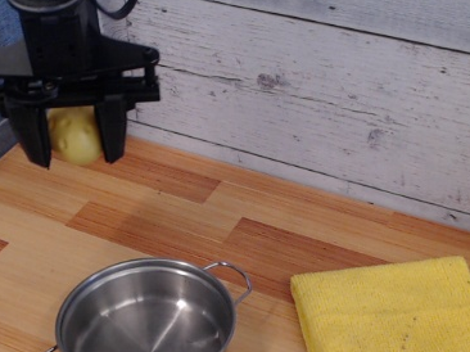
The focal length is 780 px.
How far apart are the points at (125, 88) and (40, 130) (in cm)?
5.6
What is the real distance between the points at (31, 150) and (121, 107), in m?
0.061
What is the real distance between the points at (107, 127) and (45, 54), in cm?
5.6
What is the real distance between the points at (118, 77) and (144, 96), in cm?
1.8
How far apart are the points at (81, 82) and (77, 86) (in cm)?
0.4
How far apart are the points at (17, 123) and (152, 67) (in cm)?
8.0
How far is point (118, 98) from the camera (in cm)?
41.6
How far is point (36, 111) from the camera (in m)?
0.420
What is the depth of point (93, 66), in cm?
40.6
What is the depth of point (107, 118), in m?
0.426
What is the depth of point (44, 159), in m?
0.449
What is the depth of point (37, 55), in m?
0.390
